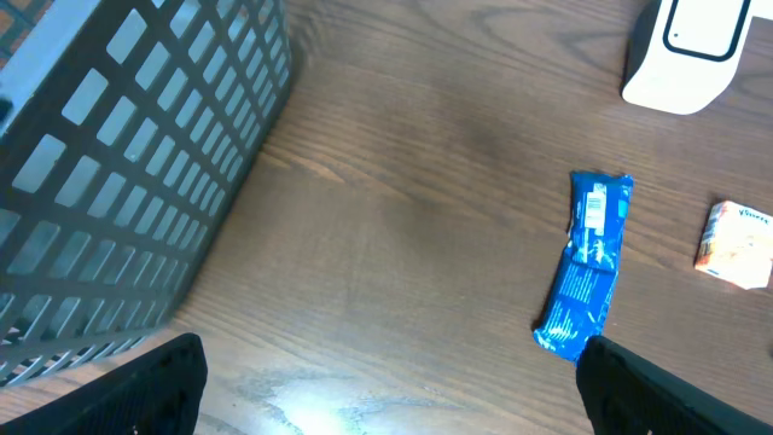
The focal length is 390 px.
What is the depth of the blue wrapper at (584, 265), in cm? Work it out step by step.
Actual span: about 18.9 cm
Endpoints: (563, 356), (606, 175)
Span in pixels = sqrt((606 - 563)^2 + (356 - 175)^2) = 186 px
Distance from the camera = focal length * actual span / span in pixels = 390 * 18.9 / 186 = 39.6 cm
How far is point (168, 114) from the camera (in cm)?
23.9
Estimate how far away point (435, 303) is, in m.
0.39
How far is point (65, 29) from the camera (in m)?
0.16
